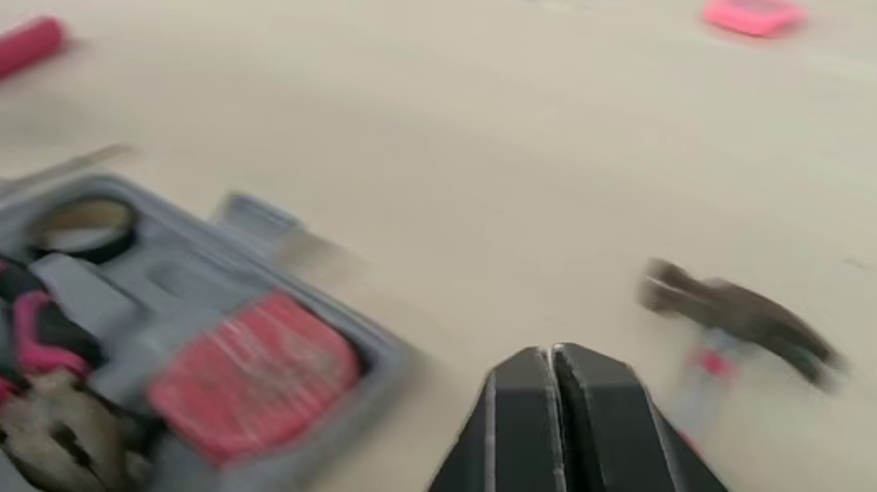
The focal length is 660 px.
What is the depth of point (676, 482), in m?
0.064
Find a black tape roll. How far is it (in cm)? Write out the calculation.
Pixel: (91, 227)
Edge pixels: (27, 229), (136, 229)
Apparent span = 136 − 27 = 109 px
Real span ≈ 4.4 cm
Distance from the camera = focal length × real span ÷ apparent span = 660 × 4.4 ÷ 109 = 26.6 cm
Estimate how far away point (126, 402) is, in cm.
21.8
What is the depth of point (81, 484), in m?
0.185
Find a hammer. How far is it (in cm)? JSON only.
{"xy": [741, 319], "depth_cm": 24.2}
